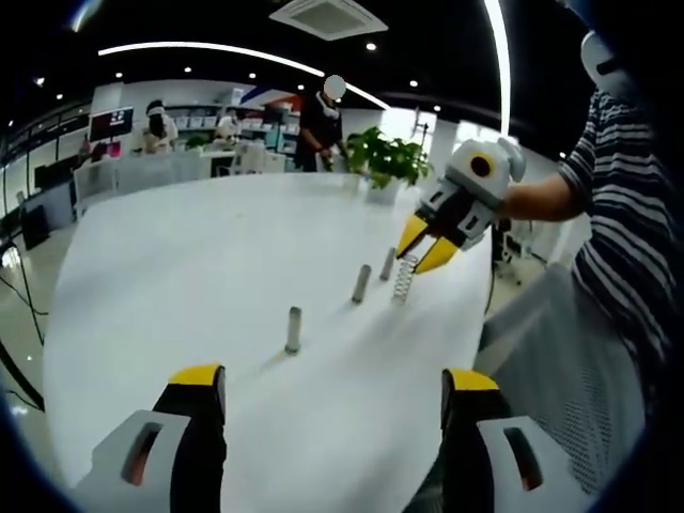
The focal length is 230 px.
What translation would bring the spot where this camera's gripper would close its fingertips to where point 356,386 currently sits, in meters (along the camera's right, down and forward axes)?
(0.014, 0.061, 0.087)

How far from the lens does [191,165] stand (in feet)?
2.877

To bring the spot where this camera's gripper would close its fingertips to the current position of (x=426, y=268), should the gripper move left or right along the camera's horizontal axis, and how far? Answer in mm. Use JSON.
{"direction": "right", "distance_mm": 78}

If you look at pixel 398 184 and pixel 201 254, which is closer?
pixel 201 254

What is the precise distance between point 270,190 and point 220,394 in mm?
865

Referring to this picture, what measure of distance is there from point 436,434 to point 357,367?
0.112m

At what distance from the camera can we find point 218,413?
0.224 feet

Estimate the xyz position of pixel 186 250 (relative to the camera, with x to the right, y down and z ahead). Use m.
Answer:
(-0.286, -0.029, 0.356)

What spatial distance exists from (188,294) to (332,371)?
0.219 metres

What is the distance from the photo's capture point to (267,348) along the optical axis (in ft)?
0.732

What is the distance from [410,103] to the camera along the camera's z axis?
3.885 meters

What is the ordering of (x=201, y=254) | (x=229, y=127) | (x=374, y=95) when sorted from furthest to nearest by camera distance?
1. (x=374, y=95)
2. (x=229, y=127)
3. (x=201, y=254)

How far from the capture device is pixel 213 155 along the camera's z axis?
2.295 meters

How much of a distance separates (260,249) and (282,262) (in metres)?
0.063

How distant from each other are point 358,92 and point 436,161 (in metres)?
2.403

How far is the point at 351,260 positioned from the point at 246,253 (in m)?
0.197

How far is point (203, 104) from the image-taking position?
312.1 cm

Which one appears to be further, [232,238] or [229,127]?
[229,127]

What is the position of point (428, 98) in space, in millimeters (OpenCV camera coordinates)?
(1865, -3490, 3518)

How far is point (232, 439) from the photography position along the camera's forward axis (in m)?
0.128

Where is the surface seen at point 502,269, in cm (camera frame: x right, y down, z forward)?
(249.6, 6.1, 279.6)

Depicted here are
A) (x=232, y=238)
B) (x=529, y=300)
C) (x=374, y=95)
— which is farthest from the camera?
(x=374, y=95)

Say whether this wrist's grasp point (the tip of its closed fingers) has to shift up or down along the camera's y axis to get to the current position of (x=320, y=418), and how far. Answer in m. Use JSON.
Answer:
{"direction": "down", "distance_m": 0.075}

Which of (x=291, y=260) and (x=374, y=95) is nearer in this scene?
(x=291, y=260)

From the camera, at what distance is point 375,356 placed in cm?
24.0

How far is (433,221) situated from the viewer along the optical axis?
0.220 m

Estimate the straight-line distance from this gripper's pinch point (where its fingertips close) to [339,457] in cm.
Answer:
9.8
